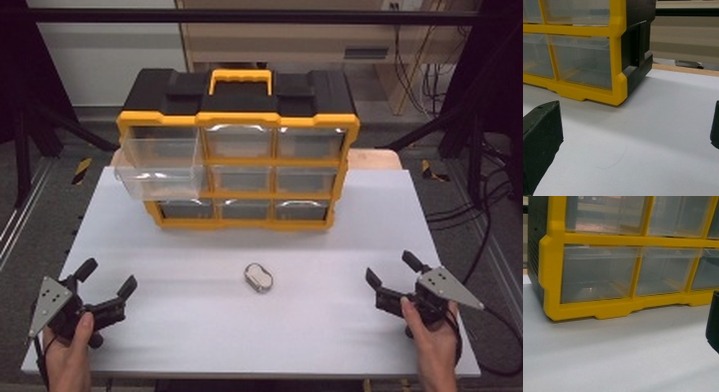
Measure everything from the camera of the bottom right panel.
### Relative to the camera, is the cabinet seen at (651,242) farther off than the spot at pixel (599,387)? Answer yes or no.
Yes.

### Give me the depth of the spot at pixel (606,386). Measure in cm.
20.6 cm.

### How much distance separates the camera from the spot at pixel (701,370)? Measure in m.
0.258 m.

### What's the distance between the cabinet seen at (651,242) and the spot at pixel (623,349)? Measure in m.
0.151 m.

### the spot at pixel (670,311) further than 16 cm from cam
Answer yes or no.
Yes.

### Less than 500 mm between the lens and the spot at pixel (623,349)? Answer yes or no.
Yes.

